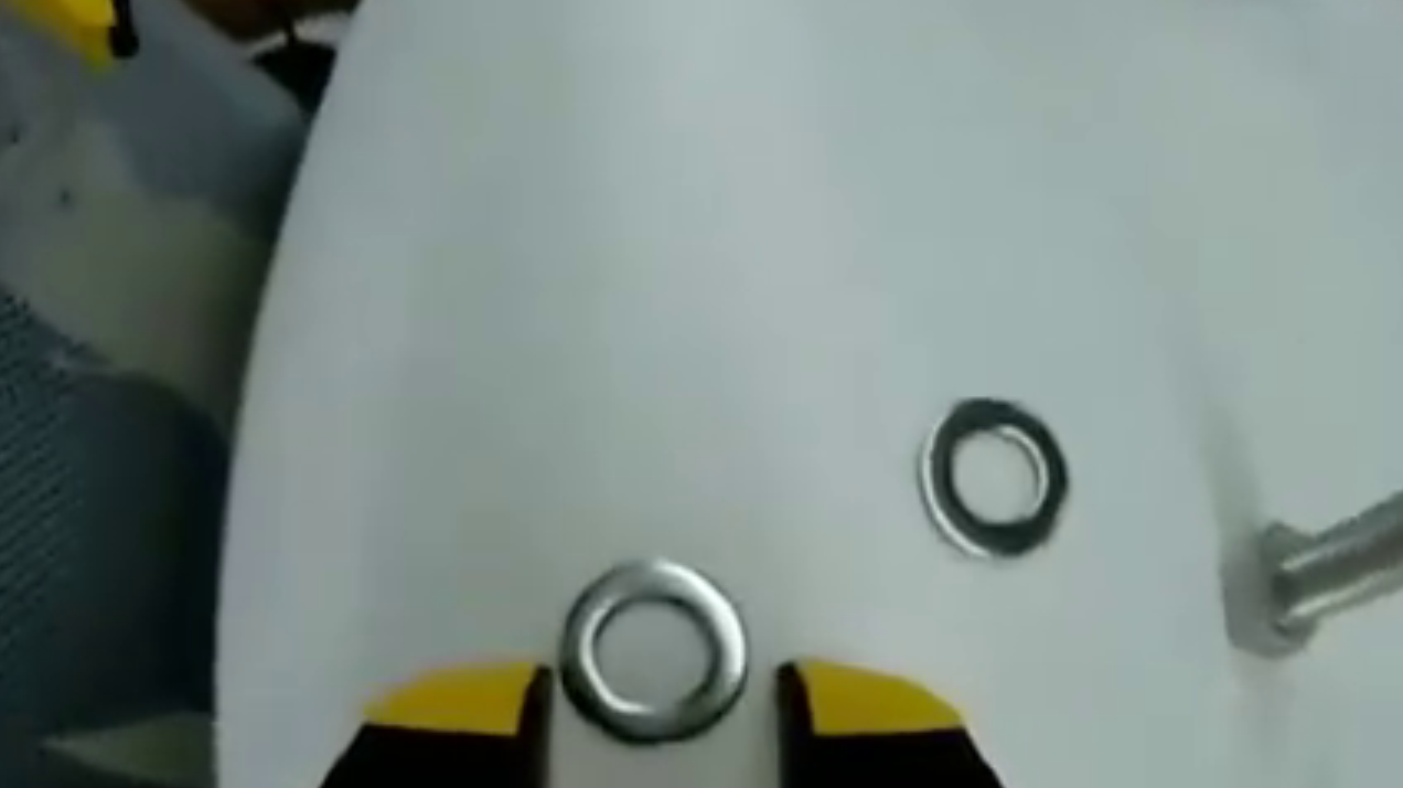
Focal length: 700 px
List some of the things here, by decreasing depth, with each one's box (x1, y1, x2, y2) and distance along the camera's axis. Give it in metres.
1. metal washer: [920, 397, 1069, 560], 0.144 m
2. metal washer: [559, 560, 748, 745], 0.133 m

